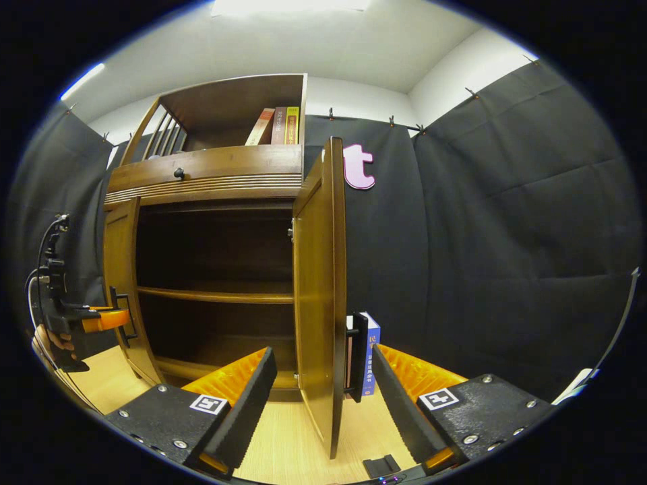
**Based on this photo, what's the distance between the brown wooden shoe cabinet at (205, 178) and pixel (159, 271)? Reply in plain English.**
Going straight from the brown wooden shoe cabinet at (205, 178) to pixel (159, 271) covers 22.8in.

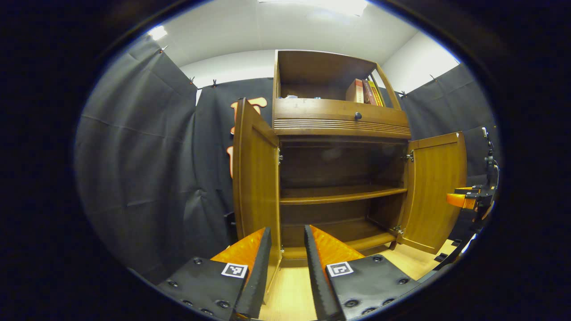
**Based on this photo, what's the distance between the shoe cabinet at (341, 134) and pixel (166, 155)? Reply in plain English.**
Going straight from the shoe cabinet at (341, 134) to pixel (166, 155) covers 35.9in.

